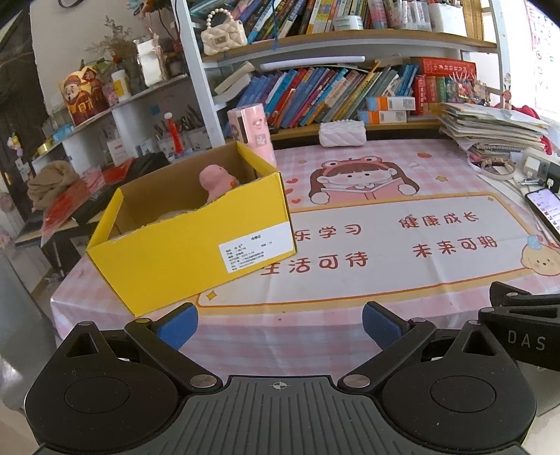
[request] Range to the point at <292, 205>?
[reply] approx. 0.444 metres
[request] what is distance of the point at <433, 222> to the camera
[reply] approx. 0.334 metres
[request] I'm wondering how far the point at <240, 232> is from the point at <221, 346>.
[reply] approx. 0.139 metres
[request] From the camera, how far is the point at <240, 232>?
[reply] approx. 0.291 metres
